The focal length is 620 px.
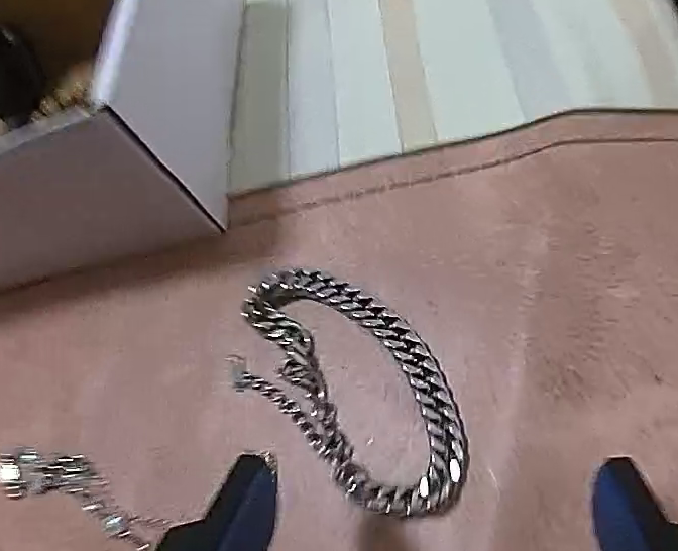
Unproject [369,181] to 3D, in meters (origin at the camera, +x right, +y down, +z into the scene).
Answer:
(0.009, -0.029, 0.193)

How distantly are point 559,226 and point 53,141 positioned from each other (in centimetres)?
14.1

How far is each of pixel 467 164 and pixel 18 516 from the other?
0.631ft

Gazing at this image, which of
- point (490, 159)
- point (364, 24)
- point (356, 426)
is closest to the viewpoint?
point (356, 426)

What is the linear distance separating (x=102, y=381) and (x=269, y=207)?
0.263 feet

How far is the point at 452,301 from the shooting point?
0.17 m

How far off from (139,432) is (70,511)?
0.04 meters

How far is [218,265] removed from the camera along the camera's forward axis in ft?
0.65

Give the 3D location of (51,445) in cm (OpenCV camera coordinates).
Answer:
(-10.0, 5.6, 19.3)

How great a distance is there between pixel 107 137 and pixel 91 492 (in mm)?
109

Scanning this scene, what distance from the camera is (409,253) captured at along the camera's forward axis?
0.589 feet

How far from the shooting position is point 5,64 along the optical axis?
23.8cm

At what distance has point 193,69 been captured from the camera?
0.19 m

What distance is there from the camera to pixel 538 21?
0.20m

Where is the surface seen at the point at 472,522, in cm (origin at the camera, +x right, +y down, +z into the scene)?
(3.2, 6.2, 14.5)

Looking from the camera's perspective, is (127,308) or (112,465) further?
(127,308)

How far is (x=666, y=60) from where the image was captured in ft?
0.60

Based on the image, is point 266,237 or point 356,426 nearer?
point 356,426

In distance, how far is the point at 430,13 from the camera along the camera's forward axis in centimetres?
21.6

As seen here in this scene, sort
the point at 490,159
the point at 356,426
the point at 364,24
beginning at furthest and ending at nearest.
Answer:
the point at 364,24 → the point at 490,159 → the point at 356,426

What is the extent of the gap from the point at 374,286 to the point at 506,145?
0.196 ft

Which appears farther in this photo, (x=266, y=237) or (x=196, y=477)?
(x=266, y=237)

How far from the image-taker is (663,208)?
16.3 cm
